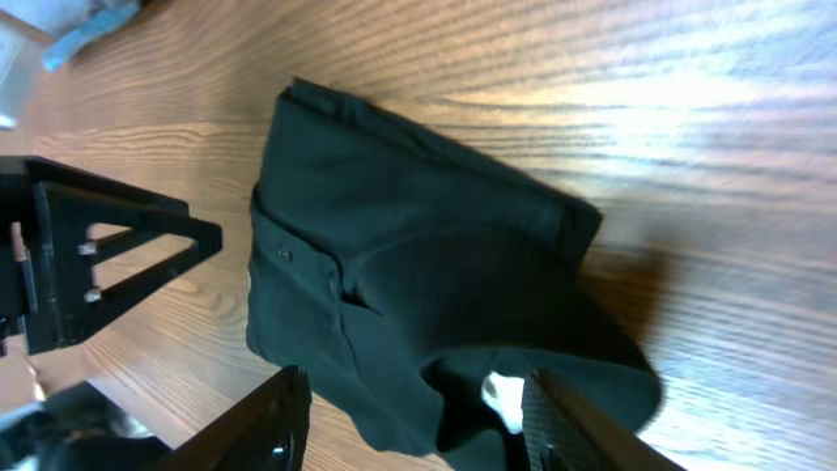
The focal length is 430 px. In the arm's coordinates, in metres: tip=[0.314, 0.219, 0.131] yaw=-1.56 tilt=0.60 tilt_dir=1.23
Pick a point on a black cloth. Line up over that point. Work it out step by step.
Black cloth: at (420, 247)
Going straight down, the gripper lands at: (565, 254)
Offset right in the picture ≈ -0.056 m
Offset up in the picture ≈ 0.004 m
Picture right, in the arm's axes = (cos(yaw), sin(yaw)) = (cos(-1.56), sin(-1.56)) = (0.011, -1.000)
Picture up, in the arm's axes = (-sin(yaw), cos(yaw)) = (1.000, 0.011)
Move = offset right · picture right + offset up · picture up = -0.056 · (0.011, -1.000) + 0.004 · (1.000, 0.011) = (0.003, 0.056) m
Target = tip + move = (0.314, 0.219) + (0.003, 0.056) = (0.317, 0.275) m
Length of the move = √(0.003² + 0.056²) = 0.056 m
Lined up before the move (within 0.02 m)? 0.056 ≥ 0.02, so no
